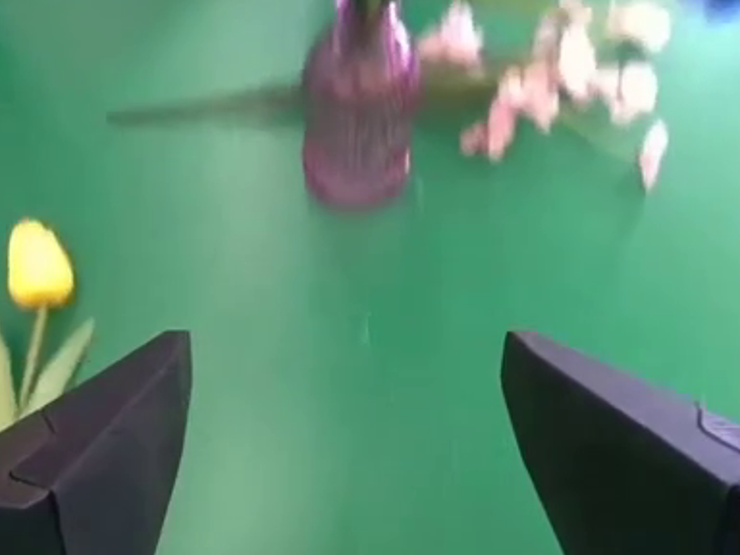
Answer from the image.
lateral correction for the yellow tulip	left
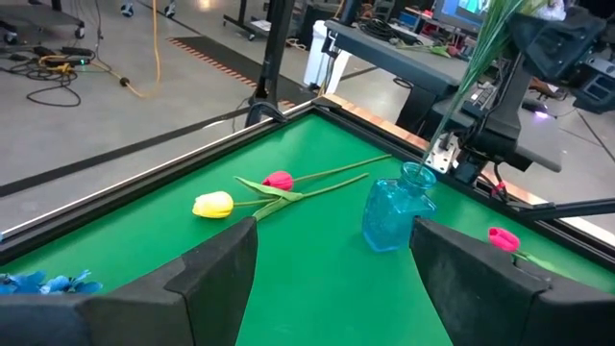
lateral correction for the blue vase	right
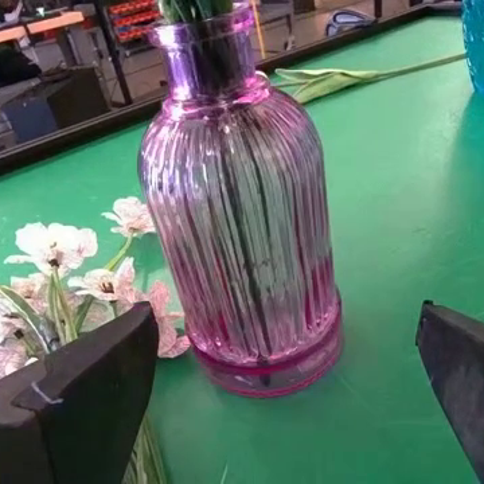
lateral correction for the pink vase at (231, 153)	left
